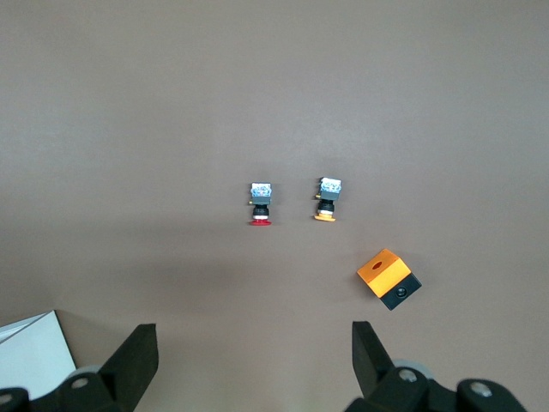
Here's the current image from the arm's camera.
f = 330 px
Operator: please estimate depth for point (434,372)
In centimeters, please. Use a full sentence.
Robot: The depth of point (434,372) is 66.9 cm.
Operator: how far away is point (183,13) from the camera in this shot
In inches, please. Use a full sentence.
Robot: From the lens, point (183,13) is about 22.8 in away.
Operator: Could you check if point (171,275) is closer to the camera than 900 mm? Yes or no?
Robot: yes
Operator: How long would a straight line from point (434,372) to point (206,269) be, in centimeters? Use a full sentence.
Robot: In the real scene, point (434,372) and point (206,269) are separated by 50.5 cm, point to point.
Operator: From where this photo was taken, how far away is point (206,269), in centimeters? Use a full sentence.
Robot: Relative to the camera, point (206,269) sits at a depth of 63.2 cm.
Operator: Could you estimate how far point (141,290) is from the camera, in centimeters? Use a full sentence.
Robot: Point (141,290) lies at roughly 63.4 cm from the camera.
